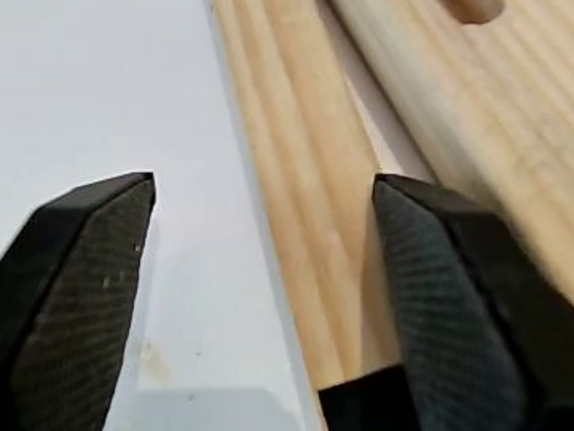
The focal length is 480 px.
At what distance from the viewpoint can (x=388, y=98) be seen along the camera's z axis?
12.1 centimetres

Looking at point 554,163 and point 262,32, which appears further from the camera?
point 262,32

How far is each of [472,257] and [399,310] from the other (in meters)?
0.021

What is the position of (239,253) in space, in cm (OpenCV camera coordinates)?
(-1.1, 0.8, 11.2)

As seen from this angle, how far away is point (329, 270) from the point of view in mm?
99

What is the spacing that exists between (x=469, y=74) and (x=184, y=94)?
7.2 cm

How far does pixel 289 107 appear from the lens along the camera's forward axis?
0.367ft

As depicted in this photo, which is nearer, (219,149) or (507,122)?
(507,122)

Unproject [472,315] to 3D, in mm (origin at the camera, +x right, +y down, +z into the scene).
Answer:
(23, 12, 63)

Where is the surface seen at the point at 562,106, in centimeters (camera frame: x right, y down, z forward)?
(5.1, -2.0, 9.1)

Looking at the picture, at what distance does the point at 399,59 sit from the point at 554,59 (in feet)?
0.097

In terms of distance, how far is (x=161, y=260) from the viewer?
0.370ft

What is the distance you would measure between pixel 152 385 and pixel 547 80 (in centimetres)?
10.1

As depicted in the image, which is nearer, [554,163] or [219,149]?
[554,163]

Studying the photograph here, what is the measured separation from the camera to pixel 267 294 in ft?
0.357

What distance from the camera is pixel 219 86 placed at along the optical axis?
0.420 ft

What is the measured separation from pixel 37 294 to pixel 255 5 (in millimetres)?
89

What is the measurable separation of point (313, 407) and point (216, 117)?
0.238 feet

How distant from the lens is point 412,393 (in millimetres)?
79

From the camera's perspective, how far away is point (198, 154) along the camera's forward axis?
121 millimetres

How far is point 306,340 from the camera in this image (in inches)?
3.76
